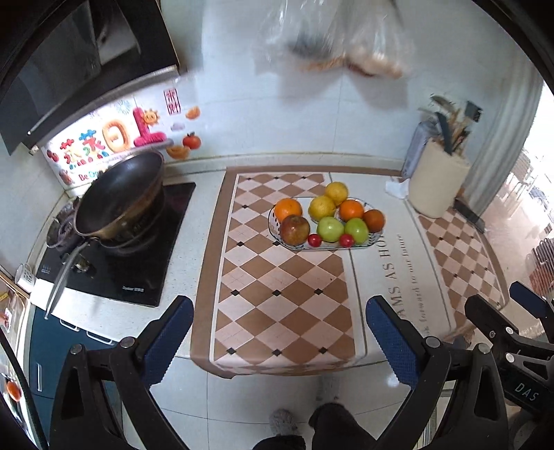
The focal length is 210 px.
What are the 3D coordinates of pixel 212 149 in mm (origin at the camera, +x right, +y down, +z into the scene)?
(-213, -274, 622)

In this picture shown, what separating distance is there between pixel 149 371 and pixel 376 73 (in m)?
0.598

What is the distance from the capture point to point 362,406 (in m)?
0.789

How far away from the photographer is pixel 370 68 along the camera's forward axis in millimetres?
344

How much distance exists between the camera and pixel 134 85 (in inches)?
12.96

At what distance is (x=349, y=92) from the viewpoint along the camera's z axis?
46.9 centimetres

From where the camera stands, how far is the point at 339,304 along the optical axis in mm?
397

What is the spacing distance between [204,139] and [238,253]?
1.263ft

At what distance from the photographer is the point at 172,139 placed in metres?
0.570

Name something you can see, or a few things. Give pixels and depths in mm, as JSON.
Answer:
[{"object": "brown-and-cream checked table mat", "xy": [277, 294], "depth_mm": 415}, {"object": "black wok", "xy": [119, 197], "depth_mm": 510}, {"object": "brownish-red apple", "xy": [294, 229], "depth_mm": 432}]

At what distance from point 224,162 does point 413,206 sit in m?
0.616

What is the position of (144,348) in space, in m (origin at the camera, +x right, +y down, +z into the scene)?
(-0.055, 0.046, 0.065)

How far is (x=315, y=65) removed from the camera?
378mm

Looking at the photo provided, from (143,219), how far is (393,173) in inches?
30.97

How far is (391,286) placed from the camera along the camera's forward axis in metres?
0.413

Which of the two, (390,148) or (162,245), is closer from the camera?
(162,245)

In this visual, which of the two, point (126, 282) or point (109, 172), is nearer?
point (126, 282)

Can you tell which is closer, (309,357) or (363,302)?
(309,357)
